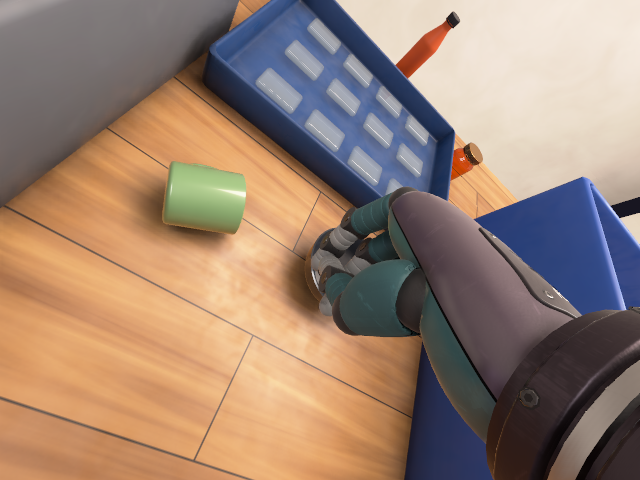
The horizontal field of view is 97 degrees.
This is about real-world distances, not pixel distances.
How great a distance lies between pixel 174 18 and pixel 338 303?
365mm

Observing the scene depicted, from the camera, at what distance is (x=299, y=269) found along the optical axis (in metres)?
0.417

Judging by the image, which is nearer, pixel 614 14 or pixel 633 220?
pixel 614 14

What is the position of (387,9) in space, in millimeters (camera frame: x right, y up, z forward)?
(461, 1574, 1937)

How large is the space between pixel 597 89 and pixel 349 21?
2263 millimetres

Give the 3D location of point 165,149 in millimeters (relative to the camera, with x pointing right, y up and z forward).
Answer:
(-198, 116, 364)

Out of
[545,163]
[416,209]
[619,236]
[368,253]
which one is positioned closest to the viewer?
[416,209]

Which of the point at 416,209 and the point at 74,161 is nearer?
the point at 416,209

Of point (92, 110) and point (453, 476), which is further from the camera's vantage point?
point (453, 476)

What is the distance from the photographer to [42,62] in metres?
0.201

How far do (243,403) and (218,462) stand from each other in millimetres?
55

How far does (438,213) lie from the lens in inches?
4.30

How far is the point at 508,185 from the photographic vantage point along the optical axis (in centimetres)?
266.6

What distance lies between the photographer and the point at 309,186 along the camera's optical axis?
48.1 cm

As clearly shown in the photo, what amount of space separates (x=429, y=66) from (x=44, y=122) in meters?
2.465

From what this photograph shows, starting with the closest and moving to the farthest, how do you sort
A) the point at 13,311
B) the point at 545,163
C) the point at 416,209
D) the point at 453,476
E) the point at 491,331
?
1. the point at 491,331
2. the point at 416,209
3. the point at 13,311
4. the point at 453,476
5. the point at 545,163

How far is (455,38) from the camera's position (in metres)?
1.940

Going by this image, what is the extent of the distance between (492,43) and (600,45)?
599 mm

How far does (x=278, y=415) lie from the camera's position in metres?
0.336

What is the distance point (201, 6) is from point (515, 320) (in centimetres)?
45.3

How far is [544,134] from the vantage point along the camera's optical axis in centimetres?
222.5

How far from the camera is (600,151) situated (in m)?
2.190

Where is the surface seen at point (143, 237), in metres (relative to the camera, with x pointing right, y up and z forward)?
(-0.198, 0.003, 0.318)
